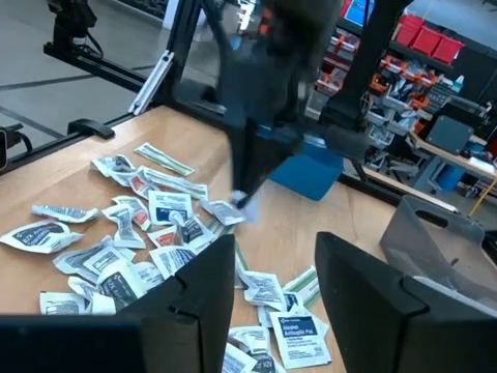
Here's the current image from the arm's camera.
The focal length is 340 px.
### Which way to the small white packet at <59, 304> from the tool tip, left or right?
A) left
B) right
A) left

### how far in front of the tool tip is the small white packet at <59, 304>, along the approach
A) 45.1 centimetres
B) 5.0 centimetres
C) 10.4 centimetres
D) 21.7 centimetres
C) 10.4 centimetres

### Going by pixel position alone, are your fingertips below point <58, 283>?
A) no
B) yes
A) no

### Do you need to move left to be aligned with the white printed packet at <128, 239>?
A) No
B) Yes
B) Yes

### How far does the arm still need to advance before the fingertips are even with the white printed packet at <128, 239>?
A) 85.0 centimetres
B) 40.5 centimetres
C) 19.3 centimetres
C) 19.3 centimetres

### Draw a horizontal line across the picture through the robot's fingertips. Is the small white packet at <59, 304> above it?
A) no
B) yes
A) no

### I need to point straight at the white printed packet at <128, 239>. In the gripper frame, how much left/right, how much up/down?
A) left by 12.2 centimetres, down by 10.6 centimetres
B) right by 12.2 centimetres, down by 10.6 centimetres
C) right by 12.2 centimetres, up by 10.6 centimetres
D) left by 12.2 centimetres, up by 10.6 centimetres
A) left by 12.2 centimetres, down by 10.6 centimetres

